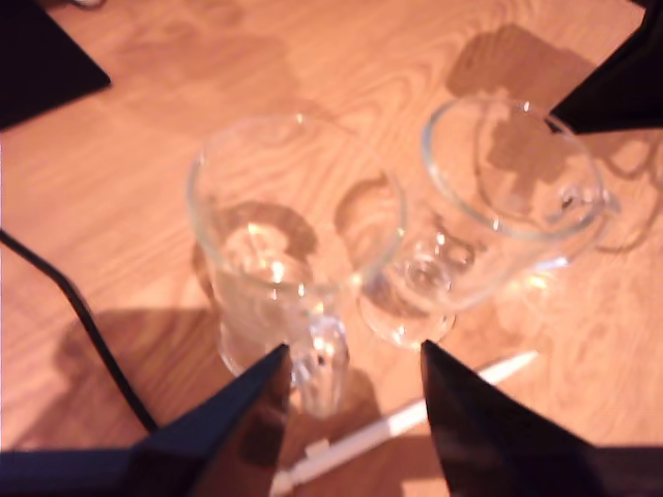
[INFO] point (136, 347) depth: 8.5 inches.
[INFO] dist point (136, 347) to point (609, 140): 13.9 inches.
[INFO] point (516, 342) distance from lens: 10.0 inches.
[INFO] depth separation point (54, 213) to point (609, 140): 4.5 inches.
